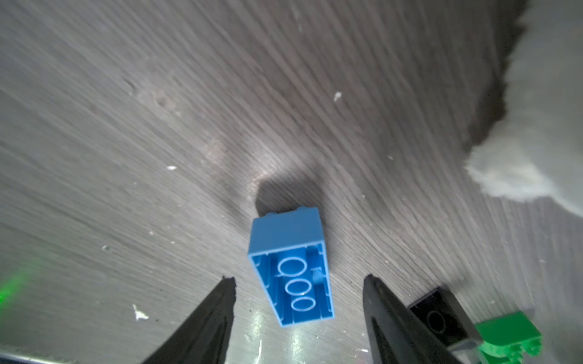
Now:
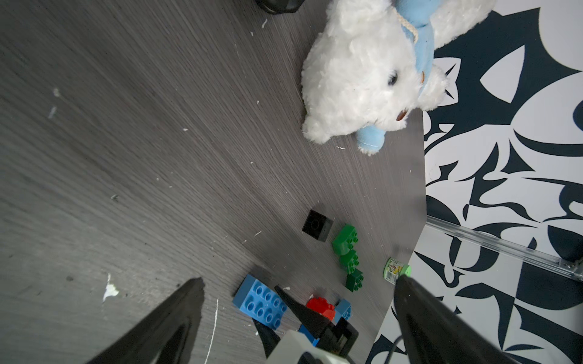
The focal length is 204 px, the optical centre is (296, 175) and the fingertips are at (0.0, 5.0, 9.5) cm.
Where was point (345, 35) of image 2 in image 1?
out of view
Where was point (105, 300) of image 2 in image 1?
[139, 320]
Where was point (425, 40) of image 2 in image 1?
out of view
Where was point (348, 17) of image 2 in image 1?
out of view
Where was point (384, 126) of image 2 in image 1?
out of view
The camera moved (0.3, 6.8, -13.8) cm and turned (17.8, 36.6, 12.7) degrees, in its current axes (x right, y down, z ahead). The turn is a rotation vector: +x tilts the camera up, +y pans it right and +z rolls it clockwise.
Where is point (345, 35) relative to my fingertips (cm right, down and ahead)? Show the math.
In image 1: out of view, so can't triangulate
Depth by eye ≈ 16.8 cm
Right of the camera ≈ 4.0 cm
Down from the camera ≈ -10.8 cm
Offset = (right, down, depth) - fingertips = (4.0, -10.8, 16.8) - (0.0, 5.0, 9.5) = (4.0, -15.8, 7.3) cm
Would the fingertips close on that exact spot? no
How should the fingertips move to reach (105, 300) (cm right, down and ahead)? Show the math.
In image 1: (139, 320)
Lens distortion: small
With the camera's turn undone = (139, 320) rotated by (-17.8, -36.6, -12.7) degrees = (-1141, 1848)
Disparity in y = 1848 - 300 = 1548 px
Pixels from centre = 1848 - 175 = 1673 px
Depth = (focal length × move down - pixels from centre × move ahead) / disparity = (204 × 6.8 - 1673 × (-13.8)) / 1548 = (1387.2 - (-23087.4)) / 1548 = 24474.6 / 1548 = 15.8 cm
Right of the camera ≈ -14.8 cm
Down from the camera ≈ 9.1 cm
Offset = (right, down, depth) - fingertips = (-14.8, 9.1, 15.8) - (0.0, 5.0, 9.5) = (-14.8, 4.1, 6.3) cm
Would the fingertips close on that exact spot? no
